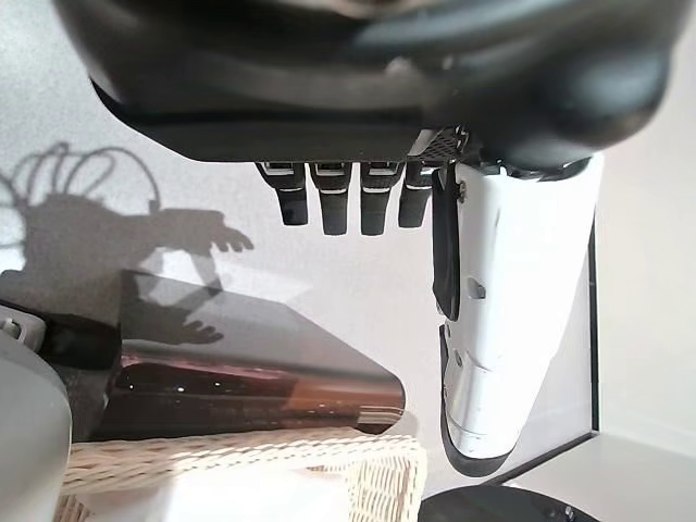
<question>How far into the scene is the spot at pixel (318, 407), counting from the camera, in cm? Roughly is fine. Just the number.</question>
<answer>29</answer>
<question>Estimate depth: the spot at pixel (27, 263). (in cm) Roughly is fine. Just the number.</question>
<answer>44</answer>
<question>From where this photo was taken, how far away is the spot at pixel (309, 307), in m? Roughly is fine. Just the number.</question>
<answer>0.65</answer>
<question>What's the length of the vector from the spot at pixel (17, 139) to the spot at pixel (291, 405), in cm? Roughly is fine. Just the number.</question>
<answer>48</answer>
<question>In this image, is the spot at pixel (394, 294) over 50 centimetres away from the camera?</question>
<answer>Yes.</answer>
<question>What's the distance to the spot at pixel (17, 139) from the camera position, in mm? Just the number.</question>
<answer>440</answer>
